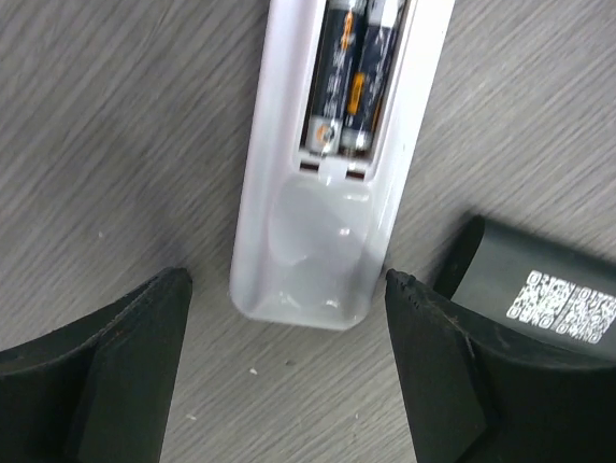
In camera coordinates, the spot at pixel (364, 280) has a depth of 5.7 in.
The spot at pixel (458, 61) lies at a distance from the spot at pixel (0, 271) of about 6.7 in.
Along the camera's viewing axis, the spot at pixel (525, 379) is 2.4 in out.
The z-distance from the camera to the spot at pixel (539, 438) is 2.4 in.
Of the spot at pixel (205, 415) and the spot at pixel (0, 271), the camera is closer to the spot at pixel (0, 271).
